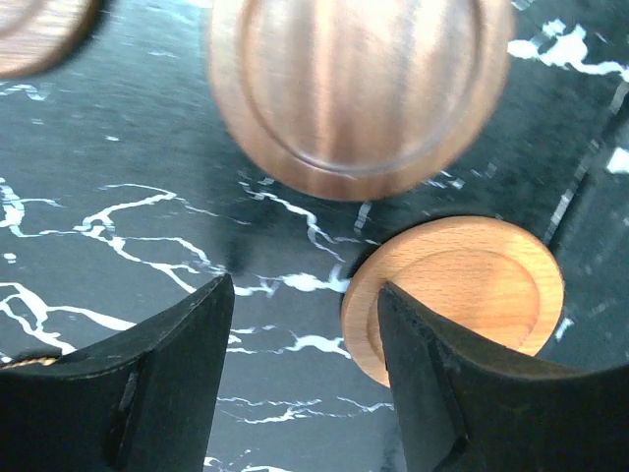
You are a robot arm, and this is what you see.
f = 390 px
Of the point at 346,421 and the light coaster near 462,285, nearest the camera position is the light coaster near 462,285.
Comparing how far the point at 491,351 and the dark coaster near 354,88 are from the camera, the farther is the dark coaster near 354,88.
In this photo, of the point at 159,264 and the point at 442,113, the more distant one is the point at 159,264.
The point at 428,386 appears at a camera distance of 8 cm.
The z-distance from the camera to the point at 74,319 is 17 cm.
